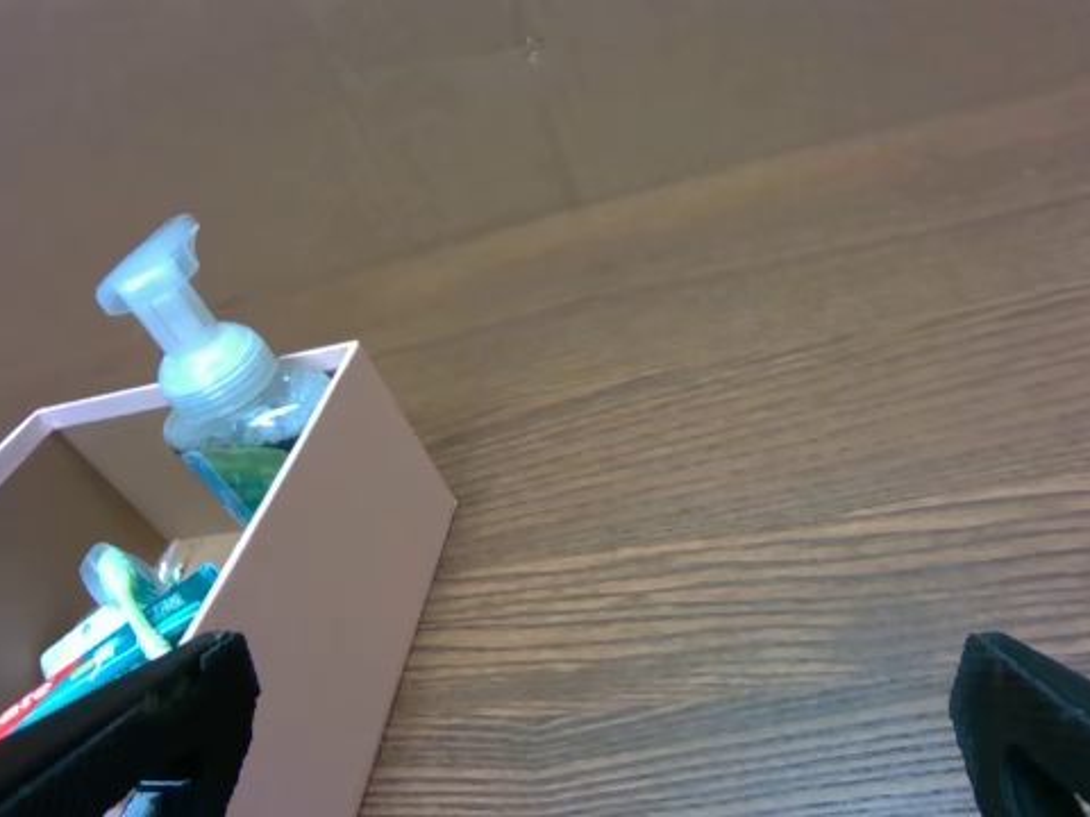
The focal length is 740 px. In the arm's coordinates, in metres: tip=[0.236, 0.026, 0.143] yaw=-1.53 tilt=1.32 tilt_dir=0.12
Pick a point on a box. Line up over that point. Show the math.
Box: at (328, 593)
Where the gripper would land: below the image
Offset right in the image ≈ -0.131 m
Offset up in the image ≈ 0.109 m
Image right, in the arm's axes = (cos(yaw), sin(yaw)) = (cos(-1.53), sin(-1.53)) = (0.041, -0.999)
Image up, in the arm's axes = (-sin(yaw), cos(yaw)) = (0.999, 0.041)
Move = offset right * image right + offset up * image up = -0.131 * (0.041, -0.999) + 0.109 * (0.999, 0.041) = (0.104, 0.135) m
Target = tip + move = (0.236, 0.026) + (0.104, 0.135) = (0.340, 0.161) m
Length of the move = sqrt(0.104^2 + 0.135^2) = 0.170 m
Already lined up (within 0.02 m)? 0.170 >= 0.02, so no
